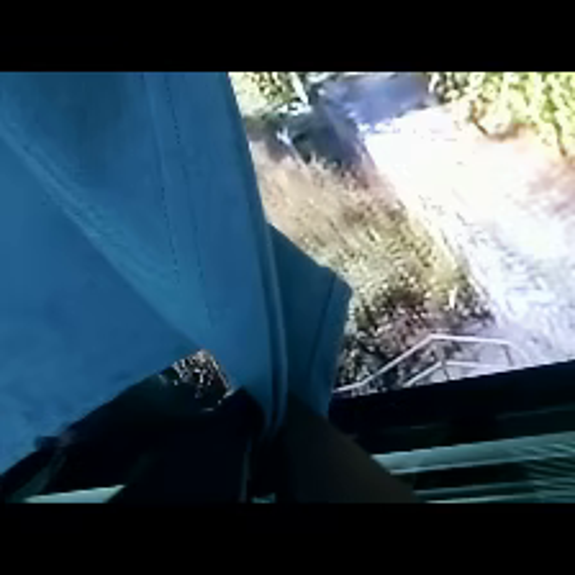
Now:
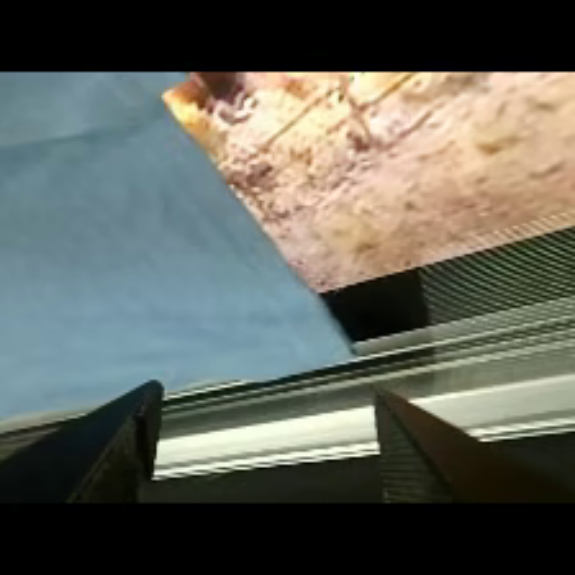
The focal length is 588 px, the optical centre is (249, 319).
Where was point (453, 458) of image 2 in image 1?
on the gripper
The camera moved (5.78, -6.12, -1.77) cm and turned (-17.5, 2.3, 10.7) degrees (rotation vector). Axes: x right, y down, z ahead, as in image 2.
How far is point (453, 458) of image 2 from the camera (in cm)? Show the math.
In image 1: it moves with the camera, so can't triangulate
Depth by eye ≈ 8.0 cm
